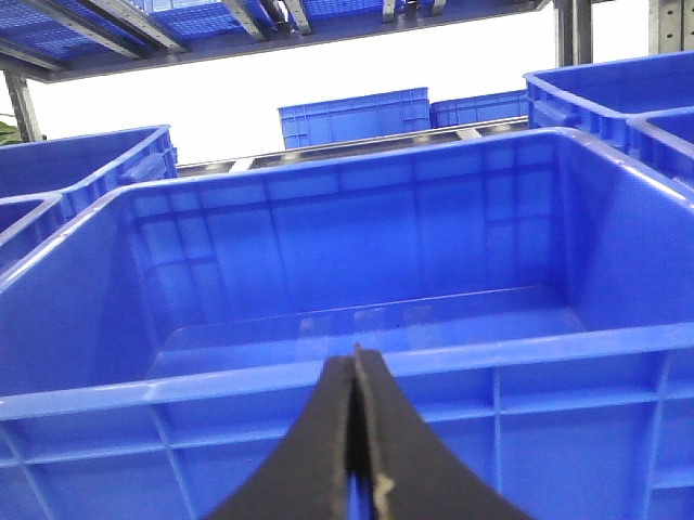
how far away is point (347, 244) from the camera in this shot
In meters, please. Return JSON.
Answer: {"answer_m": 0.526}
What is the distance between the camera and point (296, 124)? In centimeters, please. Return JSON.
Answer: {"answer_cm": 155.9}
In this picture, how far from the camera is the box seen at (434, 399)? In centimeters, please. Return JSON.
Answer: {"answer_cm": 21.6}
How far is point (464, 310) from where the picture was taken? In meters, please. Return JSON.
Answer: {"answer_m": 0.528}
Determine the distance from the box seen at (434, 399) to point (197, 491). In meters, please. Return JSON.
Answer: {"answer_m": 0.114}
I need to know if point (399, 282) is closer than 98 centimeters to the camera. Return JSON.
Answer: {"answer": true}
